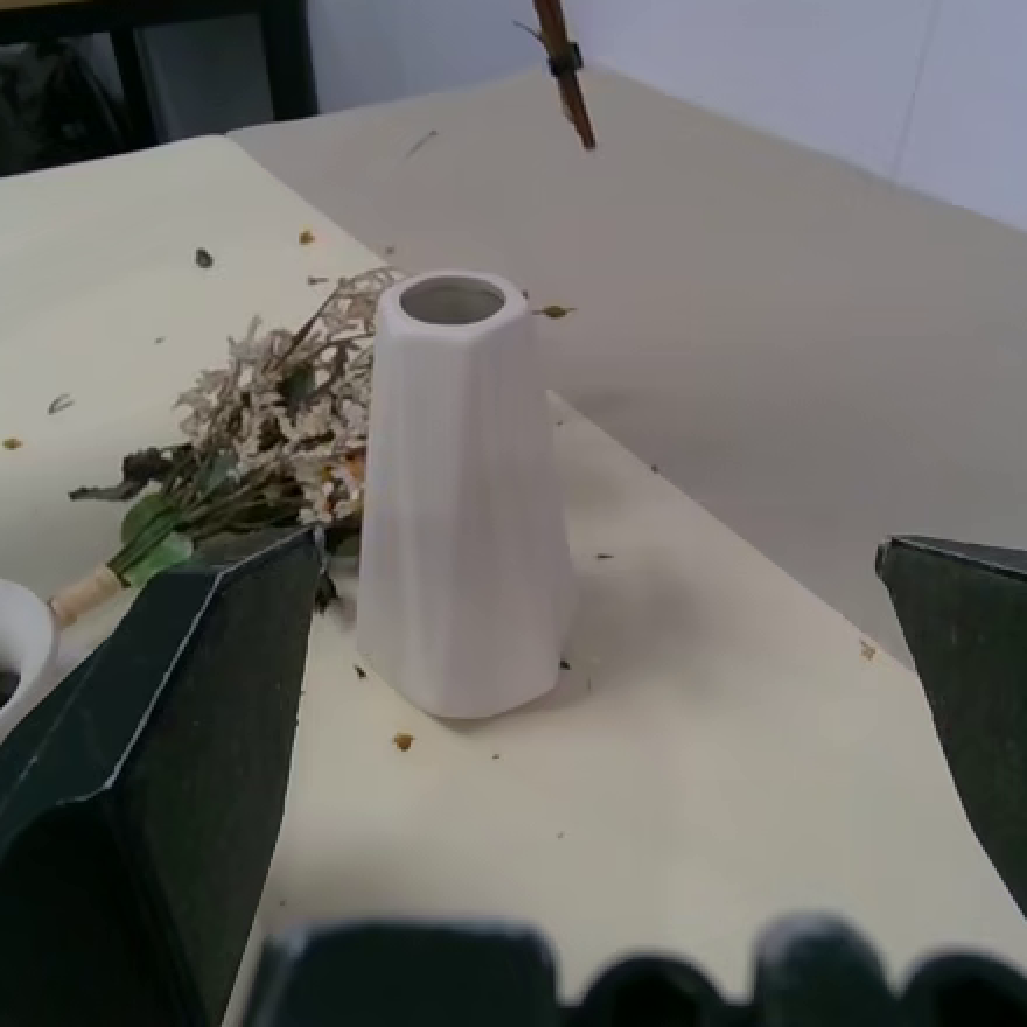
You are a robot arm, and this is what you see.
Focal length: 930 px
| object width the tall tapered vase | 0.060 m |
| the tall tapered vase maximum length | 0.144 m |
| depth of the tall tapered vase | 0.279 m |
